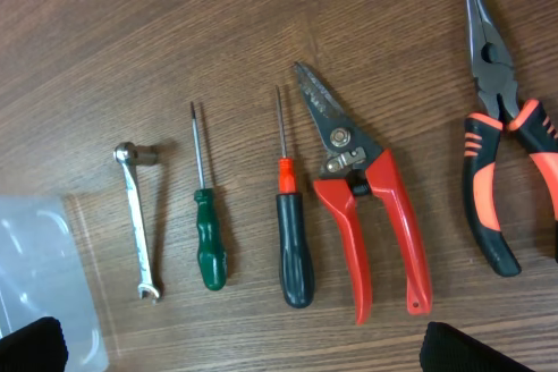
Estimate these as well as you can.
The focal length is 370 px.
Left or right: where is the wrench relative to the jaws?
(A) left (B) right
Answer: A
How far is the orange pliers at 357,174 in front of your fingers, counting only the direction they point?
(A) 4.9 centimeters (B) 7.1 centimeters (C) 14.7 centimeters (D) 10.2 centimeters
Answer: C
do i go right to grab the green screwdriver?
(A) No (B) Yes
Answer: A
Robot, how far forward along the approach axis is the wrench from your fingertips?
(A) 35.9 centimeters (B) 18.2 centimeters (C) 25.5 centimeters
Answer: B
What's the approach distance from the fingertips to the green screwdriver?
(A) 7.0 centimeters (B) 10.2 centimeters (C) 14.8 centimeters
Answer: C
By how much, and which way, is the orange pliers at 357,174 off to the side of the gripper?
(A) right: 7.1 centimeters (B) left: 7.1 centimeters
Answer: A
